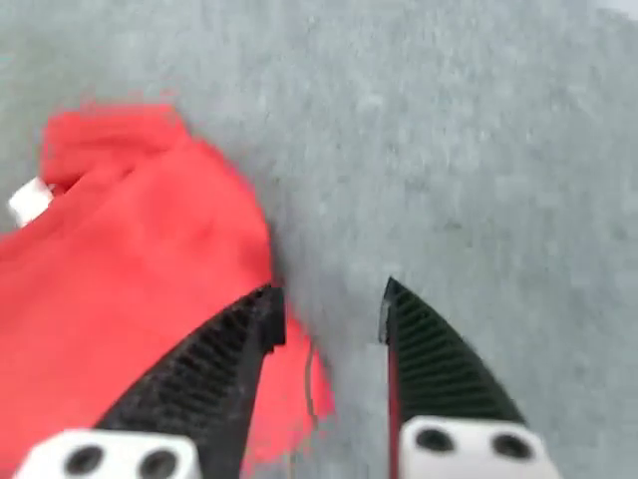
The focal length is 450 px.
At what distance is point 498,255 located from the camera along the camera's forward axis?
262mm

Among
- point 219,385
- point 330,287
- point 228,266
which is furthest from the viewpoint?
point 330,287

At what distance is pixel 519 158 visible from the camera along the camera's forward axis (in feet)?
0.876

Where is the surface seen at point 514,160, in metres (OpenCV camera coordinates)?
(0.118, -0.043, 0.266)

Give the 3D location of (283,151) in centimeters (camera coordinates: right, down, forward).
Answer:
(-1.6, -4.6, 25.2)

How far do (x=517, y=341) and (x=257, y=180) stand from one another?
0.174 metres

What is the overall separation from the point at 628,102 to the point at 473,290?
0.153 meters

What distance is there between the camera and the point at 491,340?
258 mm

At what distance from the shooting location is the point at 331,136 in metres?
0.255

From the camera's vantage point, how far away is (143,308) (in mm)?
217

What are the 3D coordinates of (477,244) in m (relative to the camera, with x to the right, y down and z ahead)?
(0.094, 0.007, 0.261)

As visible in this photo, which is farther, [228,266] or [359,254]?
[359,254]

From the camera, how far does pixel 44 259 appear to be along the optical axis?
0.217m

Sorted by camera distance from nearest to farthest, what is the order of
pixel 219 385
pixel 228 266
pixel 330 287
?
pixel 219 385, pixel 228 266, pixel 330 287

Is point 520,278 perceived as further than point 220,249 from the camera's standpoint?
Yes

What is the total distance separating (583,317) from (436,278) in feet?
0.301

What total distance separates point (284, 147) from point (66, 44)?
12.9 cm

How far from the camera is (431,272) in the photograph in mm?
256

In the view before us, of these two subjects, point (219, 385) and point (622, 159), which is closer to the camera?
point (219, 385)

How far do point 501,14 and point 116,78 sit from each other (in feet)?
0.737

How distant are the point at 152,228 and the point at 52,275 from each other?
5.2 cm

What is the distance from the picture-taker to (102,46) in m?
0.245

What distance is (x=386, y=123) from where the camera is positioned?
0.851 feet
